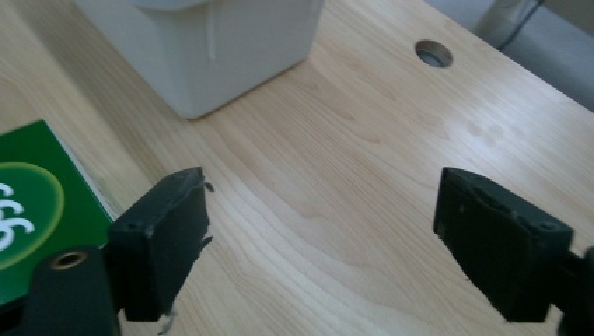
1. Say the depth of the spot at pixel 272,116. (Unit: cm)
28.3 cm.
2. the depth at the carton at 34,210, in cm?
Its depth is about 14.1 cm.
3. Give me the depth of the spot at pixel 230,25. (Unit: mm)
About 207 mm from the camera.
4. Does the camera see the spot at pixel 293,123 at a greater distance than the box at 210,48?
yes
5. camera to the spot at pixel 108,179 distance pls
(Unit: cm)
That's 23.1 cm.
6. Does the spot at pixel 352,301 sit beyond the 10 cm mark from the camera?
yes
